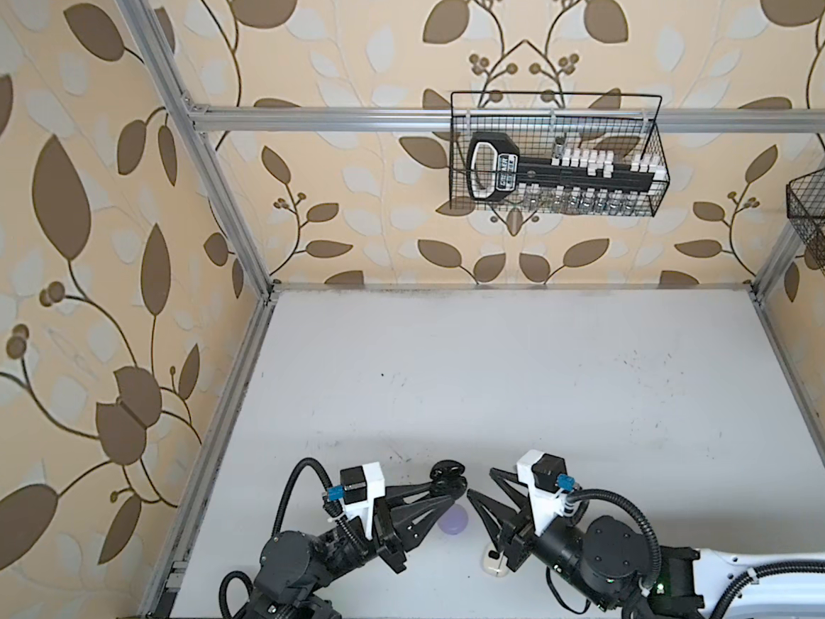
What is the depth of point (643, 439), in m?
0.985
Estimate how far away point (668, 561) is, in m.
0.564
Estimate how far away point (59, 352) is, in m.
0.679
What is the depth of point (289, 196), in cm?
107.7
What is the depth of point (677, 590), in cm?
54.5
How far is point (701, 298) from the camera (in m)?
1.230
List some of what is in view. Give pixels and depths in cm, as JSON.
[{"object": "black tool in basket", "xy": [495, 170], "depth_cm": 85.1}]
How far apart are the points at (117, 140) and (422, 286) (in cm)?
63.5
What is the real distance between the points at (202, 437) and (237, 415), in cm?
7.9
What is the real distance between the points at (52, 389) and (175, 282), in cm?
31.9
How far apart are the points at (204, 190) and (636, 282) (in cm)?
96.1
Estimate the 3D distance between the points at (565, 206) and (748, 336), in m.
0.553
